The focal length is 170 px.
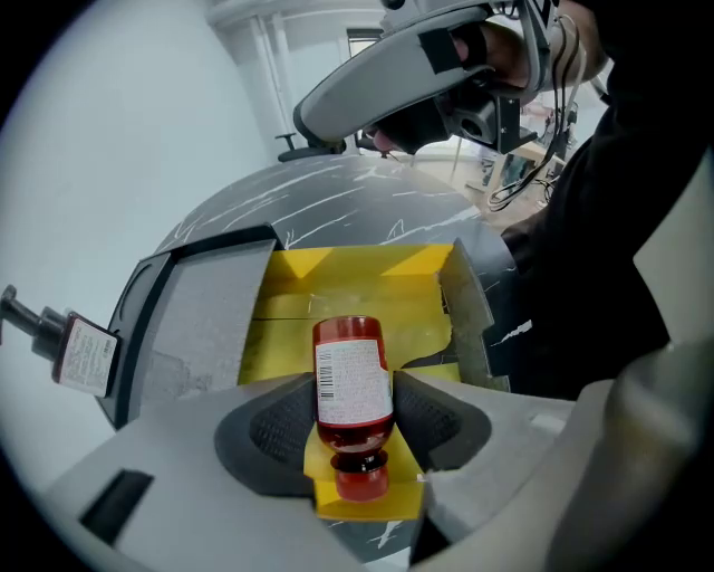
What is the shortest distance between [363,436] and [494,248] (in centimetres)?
25.3

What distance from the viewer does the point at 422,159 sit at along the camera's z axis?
5.600ft

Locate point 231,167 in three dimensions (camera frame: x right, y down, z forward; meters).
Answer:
(-0.820, -0.791, 0.813)

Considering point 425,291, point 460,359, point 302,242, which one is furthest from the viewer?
point 302,242

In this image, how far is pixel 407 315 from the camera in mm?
152

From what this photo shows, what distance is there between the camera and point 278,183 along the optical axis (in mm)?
348

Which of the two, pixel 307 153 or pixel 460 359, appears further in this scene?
pixel 307 153

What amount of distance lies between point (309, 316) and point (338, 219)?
15.6 centimetres

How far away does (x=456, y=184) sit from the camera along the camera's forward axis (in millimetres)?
1315

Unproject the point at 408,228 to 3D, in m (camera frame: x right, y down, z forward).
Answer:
(0.072, -0.080, 0.217)

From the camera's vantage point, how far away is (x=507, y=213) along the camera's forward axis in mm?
1079

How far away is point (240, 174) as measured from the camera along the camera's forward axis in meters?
0.926

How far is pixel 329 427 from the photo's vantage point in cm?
7.2

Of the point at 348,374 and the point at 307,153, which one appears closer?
the point at 348,374

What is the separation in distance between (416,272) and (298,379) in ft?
0.469

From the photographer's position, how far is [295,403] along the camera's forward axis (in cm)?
6.8

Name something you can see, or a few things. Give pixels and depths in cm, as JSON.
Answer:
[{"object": "open box", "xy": [347, 294], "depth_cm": 16.7}, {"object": "small red bottle", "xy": [351, 375], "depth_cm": 8.1}]

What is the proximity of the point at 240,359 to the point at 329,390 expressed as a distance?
61 mm
